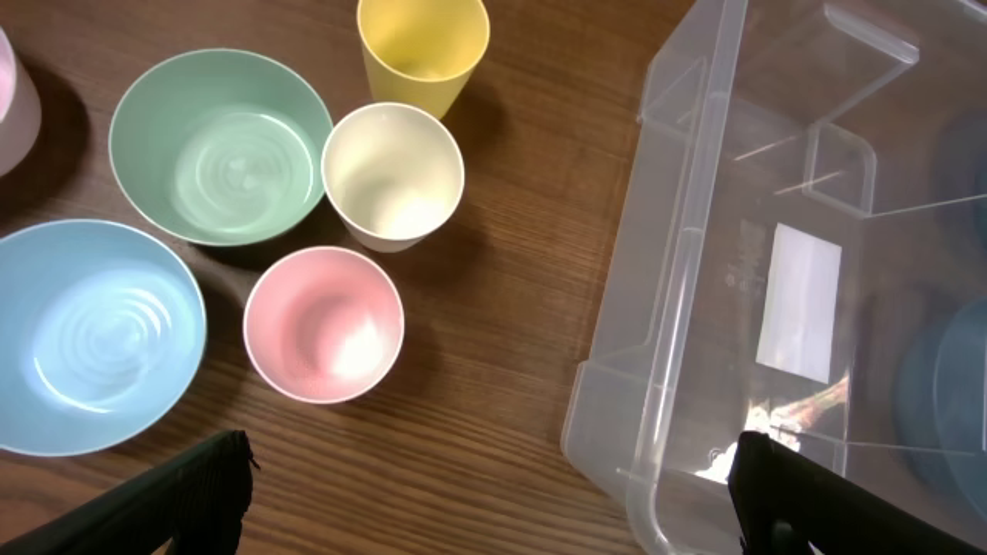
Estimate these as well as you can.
(1) Which way to the light blue bowl at (93, 339) from the tool tip, left or right?
Solution: Looks like left.
(2) Which way to the container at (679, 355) from the tool tip, left or right?
Solution: Looks like right.
(3) Which way to the pink cup at (326, 326) from the tool tip, left or right?
Solution: Looks like left.
(4) Which way to the cream cup at (394, 171) from the tool tip, left or right?
Solution: Looks like left.
(5) Which way to the yellow cup at (424, 48) from the tool tip, left or right?
Solution: Looks like left.
(6) Which way to the green bowl at (221, 147) from the tool tip, left or right?
Solution: Looks like left.
(7) How much do I need to move up or down, in my own frame, to center the gripper on the yellow cup at (424, 48)?
Solution: That's 63 mm up, gripper frame.
